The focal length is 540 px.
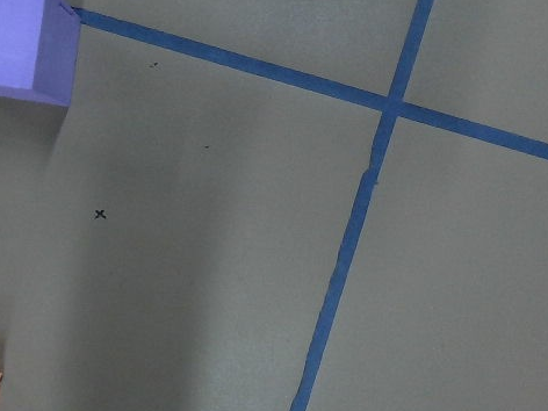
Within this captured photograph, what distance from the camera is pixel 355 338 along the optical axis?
1.192ft

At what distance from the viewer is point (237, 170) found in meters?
0.358

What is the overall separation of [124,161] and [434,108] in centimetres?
20.8

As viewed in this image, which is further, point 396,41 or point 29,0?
point 396,41

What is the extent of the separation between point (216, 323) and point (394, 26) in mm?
230

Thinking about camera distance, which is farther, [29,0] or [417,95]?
[417,95]

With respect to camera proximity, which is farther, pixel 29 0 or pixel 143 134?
pixel 143 134

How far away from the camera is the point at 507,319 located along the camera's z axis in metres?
0.366

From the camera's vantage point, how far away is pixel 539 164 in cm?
36.5

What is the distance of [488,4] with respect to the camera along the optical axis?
361 millimetres

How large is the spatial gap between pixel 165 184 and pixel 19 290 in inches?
4.87

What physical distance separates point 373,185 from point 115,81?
18.5cm

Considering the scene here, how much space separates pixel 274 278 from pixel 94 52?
0.193 meters

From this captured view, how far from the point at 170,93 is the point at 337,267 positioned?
161mm

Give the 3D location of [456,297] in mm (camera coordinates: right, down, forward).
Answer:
(121, 61, 365)

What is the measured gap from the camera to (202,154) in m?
0.357

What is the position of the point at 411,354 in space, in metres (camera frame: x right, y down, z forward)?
(0.092, 0.100, 0.365)

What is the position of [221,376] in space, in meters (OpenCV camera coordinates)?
(-0.036, 0.116, 0.360)

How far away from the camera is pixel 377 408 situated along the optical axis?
14.36 inches

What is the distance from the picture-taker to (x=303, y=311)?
36.1 cm

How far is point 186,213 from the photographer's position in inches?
14.06
